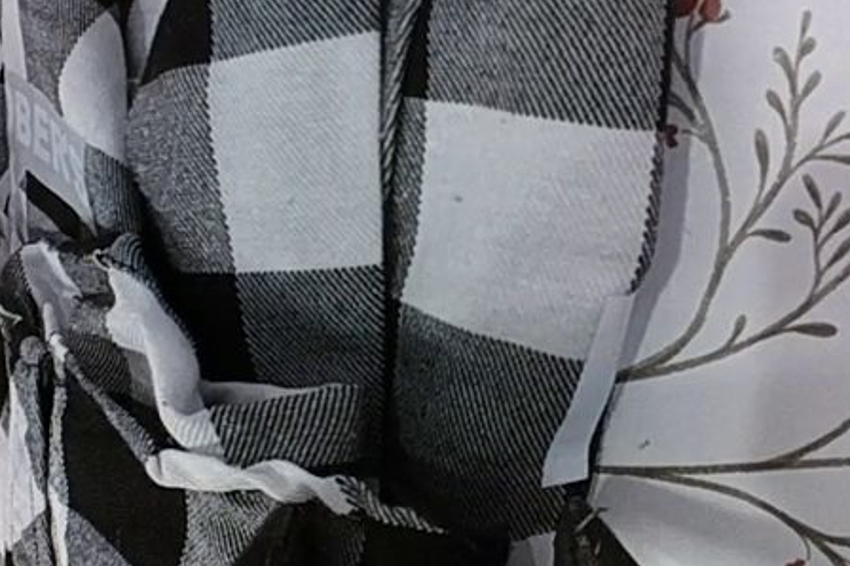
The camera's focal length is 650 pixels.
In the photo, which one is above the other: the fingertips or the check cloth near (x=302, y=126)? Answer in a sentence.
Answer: In the photo, the check cloth near (x=302, y=126) is above the fingertips.
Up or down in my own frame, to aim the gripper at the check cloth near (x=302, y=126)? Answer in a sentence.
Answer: In the end effector's frame, the vertical direction toward the check cloth near (x=302, y=126) is up.
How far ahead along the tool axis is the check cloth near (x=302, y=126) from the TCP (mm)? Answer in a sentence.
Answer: The forward distance from the fingertips along the gripper's axis to the check cloth near (x=302, y=126) is 39 mm.
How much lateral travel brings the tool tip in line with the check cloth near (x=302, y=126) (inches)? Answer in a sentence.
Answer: The off-center distance of the check cloth near (x=302, y=126) from the gripper centerline is 0.8 in to the left.
